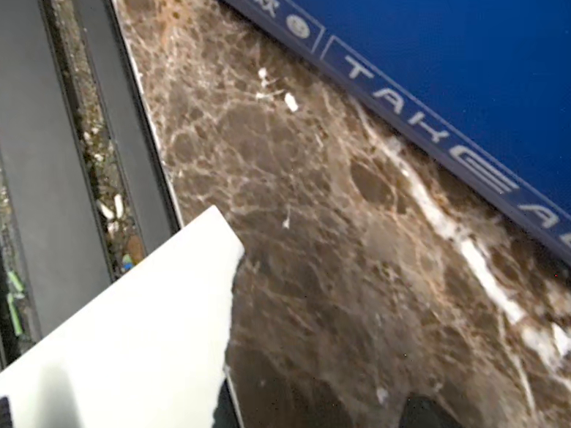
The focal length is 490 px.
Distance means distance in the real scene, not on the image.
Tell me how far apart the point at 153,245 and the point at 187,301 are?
1.6 centimetres

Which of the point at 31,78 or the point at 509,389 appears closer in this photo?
the point at 31,78

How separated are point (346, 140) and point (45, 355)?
9.8cm

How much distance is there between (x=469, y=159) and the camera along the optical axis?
0.126 meters

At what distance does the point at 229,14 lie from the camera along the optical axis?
0.144m

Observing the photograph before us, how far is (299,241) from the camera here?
0.460ft

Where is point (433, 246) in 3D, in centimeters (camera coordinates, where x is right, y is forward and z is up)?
(4.0, 15.1, -0.7)

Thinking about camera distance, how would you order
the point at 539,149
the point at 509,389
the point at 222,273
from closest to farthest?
the point at 539,149, the point at 222,273, the point at 509,389

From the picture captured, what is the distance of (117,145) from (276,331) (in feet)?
0.205

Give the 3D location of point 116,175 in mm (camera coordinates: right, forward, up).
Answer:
(-48, 132, 10)

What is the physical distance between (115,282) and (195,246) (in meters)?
0.023

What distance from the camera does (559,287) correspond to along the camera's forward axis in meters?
0.161

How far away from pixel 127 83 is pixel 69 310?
0.059 metres

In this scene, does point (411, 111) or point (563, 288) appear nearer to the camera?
point (411, 111)

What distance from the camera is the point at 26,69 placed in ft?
0.407

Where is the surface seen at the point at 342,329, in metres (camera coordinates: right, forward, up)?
(0.014, 0.140, -0.027)

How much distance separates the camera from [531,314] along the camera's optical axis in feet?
0.515

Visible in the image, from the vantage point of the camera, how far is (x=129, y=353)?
0.404 feet

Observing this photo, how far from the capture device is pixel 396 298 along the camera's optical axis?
14.6cm

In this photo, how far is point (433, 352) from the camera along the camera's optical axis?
147 mm

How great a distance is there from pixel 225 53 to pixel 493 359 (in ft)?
0.355

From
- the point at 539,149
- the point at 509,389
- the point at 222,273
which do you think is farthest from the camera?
the point at 509,389

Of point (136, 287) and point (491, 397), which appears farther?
point (491, 397)
